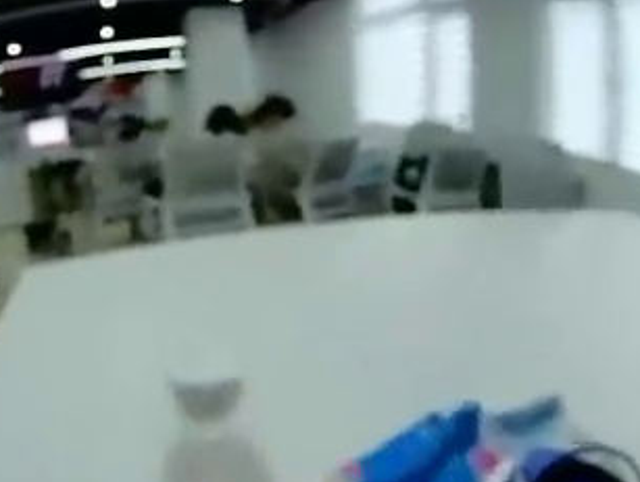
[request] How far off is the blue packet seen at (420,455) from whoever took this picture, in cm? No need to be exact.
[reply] Somewhere near 29 centimeters.
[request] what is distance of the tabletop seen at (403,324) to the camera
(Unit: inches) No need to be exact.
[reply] Roughly 23 inches from the viewpoint.
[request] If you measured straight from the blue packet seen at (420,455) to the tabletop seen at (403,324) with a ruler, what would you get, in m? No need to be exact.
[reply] It's about 0.31 meters.
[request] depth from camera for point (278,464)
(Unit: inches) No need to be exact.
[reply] Depth: 13 inches.
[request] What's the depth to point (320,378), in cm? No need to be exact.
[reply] About 46 centimeters from the camera.
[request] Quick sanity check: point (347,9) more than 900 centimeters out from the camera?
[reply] no
